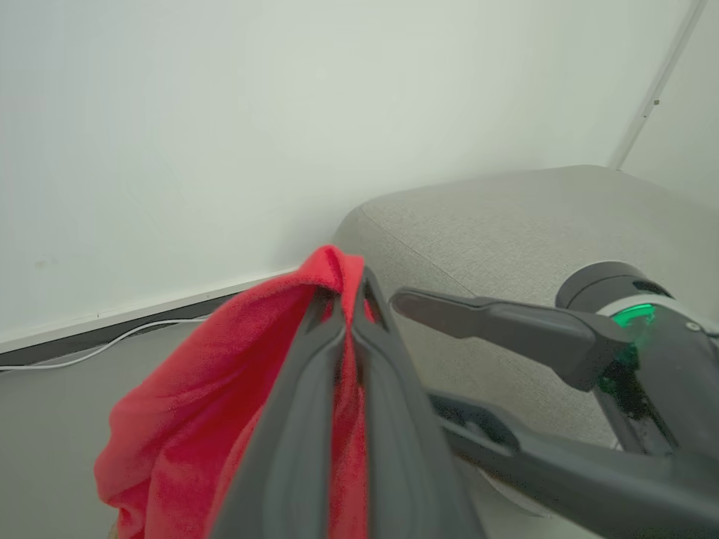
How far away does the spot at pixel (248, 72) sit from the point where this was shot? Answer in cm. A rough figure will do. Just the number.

55

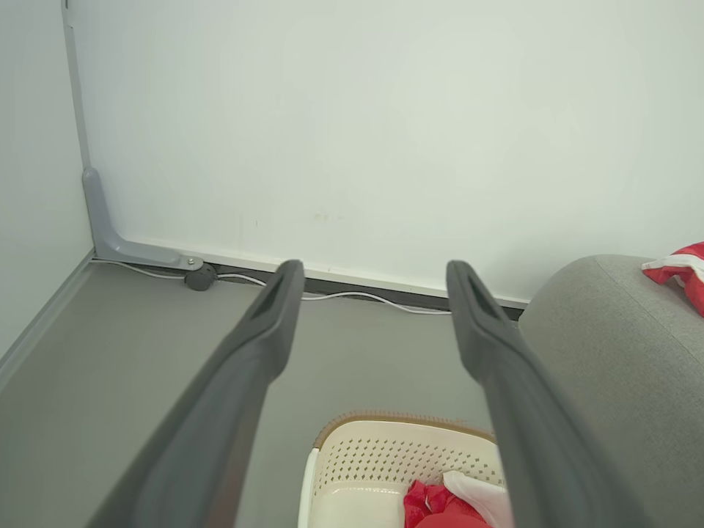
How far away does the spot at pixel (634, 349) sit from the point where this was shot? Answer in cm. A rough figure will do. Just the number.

50

